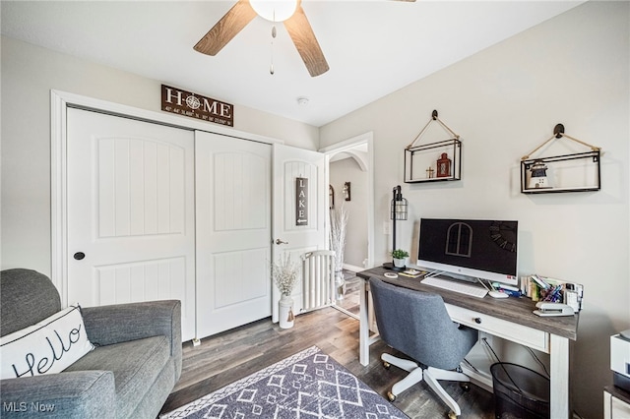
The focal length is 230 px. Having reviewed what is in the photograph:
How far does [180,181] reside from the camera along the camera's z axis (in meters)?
2.15

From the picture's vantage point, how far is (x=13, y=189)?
1497 millimetres

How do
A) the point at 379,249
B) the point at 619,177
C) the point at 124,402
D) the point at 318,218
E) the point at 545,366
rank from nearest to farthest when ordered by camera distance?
the point at 124,402 < the point at 619,177 < the point at 545,366 < the point at 379,249 < the point at 318,218

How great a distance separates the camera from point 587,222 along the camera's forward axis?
1292 millimetres

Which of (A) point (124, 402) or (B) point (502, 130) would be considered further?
(B) point (502, 130)

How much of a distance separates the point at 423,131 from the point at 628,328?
5.51 feet

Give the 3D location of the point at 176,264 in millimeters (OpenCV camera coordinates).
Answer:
(-1271, 502, 2129)

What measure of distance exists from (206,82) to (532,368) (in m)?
3.25

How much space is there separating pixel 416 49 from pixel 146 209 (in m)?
2.48

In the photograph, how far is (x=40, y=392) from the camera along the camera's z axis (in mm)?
799

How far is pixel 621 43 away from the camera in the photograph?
47.5 inches

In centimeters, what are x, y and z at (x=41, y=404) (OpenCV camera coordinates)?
(-92, 66, 78)

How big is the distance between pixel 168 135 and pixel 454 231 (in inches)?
100.0

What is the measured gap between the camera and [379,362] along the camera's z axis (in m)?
1.91

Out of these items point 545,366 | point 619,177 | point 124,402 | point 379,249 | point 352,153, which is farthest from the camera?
point 352,153

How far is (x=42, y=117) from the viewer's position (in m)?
1.60

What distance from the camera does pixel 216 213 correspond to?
7.59 feet

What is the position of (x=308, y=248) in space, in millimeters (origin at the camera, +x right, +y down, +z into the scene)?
(-79, 481, 2865)

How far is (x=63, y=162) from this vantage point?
65.2 inches

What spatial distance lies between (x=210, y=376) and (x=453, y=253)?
2.05 m

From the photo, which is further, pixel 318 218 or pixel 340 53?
pixel 318 218

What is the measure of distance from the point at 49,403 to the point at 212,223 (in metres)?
1.59

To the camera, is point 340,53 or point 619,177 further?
point 340,53
